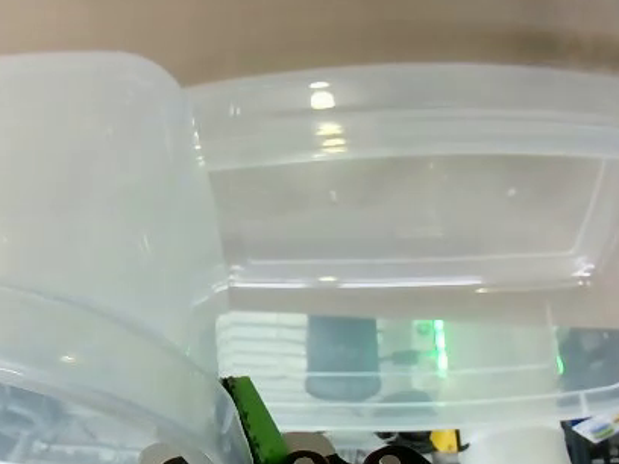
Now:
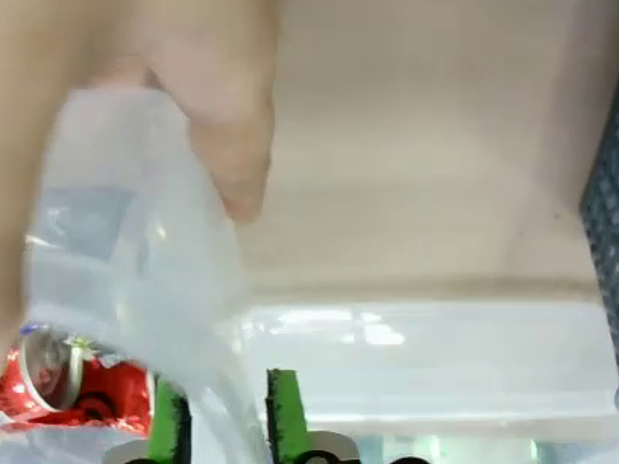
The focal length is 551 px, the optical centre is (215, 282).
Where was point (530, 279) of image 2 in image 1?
[569, 38]
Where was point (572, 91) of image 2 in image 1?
out of view
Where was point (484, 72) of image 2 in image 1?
out of view
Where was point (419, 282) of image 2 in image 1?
[427, 34]
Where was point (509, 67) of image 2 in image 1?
out of view
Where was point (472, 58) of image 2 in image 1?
out of view
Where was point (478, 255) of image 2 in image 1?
out of view
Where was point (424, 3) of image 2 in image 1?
out of view
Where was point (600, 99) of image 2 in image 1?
out of view
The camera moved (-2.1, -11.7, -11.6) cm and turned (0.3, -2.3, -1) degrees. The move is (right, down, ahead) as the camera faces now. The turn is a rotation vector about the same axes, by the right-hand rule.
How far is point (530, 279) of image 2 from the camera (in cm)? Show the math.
In image 1: (569, 38)
Lens distortion: too large to triangulate
Depth ≈ 32.8 cm
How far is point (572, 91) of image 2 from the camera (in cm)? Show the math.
In image 1: out of view, so can't triangulate
Depth ≈ 22.7 cm
